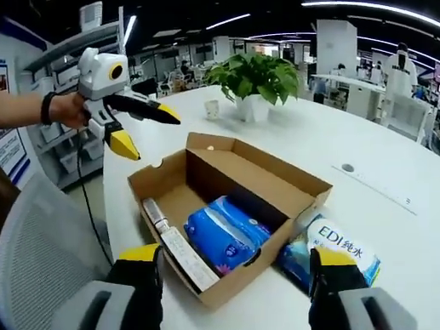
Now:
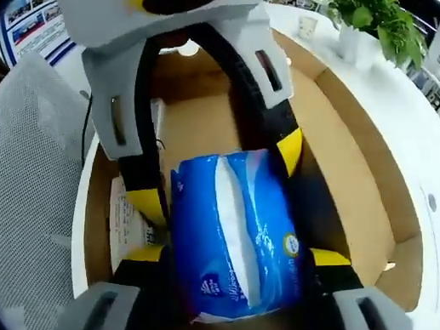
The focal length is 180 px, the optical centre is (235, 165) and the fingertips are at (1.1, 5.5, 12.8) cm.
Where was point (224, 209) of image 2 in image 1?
[218, 223]
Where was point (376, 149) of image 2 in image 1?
[284, 169]
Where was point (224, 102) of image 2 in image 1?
[185, 187]
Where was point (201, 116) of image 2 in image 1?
[177, 198]
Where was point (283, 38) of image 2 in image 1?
[202, 136]
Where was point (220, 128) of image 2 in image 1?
[191, 200]
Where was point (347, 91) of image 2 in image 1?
[252, 147]
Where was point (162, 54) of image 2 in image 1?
[139, 170]
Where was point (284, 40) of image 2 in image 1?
[203, 137]
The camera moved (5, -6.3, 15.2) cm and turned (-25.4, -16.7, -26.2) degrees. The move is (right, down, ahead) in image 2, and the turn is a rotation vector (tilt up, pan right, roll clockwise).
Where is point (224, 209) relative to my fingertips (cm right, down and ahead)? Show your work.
Same point in image 1: (218, 223)
Lens distortion: small
With the camera's turn undone = (218, 223) rotated by (25.4, 16.7, 26.2) degrees = (264, 142)
Parallax in y = 142 − 209 = -67 px
Pixels from centre = 142 − 165 = -23 px
Depth = (focal length × move down − pixels from centre × move ahead) ÷ parallax = (180 × (-6.3) − (-23) × 15.2) ÷ (-67) = (-1134 − (-349.6)) ÷ (-67) = -784.4 ÷ (-67) = 11.7 cm
Right of the camera = (x − centre x) × depth ÷ focal length = (224 − 235) × 11.7 ÷ 180 = -0.7 cm
Down from the camera = (y − centre y) × depth ÷ focal length = (209 − 165) × 11.7 ÷ 180 = 2.9 cm
From the fingertips = (right, down, depth) − fingertips = (-0.7, 2.9, 11.7) − (1.1, 5.5, 12.8) = (-1.8, -2.6, -1.1) cm
Between the fingers? no
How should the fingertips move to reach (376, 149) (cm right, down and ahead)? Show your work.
Same point in image 1: (284, 169)
Lens distortion: too large to triangulate
Estimated depth ≈ 18.5 cm
Right of the camera ≈ 18.7 cm
Down from the camera ≈ -2.1 cm
From the fingertips = (right, down, depth) − fingertips = (18.7, -2.1, 18.5) − (1.1, 5.5, 12.8) = (17.6, -7.6, 5.7) cm
Between the fingers? no
